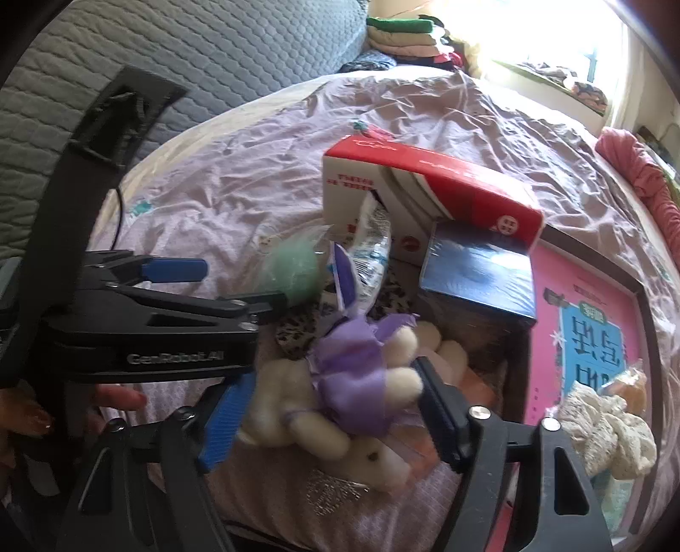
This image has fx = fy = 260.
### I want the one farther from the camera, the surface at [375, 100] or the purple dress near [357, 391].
The surface at [375, 100] is more distant.

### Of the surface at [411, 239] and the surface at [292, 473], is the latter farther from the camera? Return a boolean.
false

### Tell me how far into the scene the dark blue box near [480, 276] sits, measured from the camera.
Looks like 137 millimeters.

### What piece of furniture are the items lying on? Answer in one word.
Bed

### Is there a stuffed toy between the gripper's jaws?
Yes, there is.

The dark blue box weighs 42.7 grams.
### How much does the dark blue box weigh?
The dark blue box weighs 42.7 grams.

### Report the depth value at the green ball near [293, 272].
It's about 172 millimeters away.

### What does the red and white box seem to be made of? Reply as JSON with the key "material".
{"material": "cardboard"}

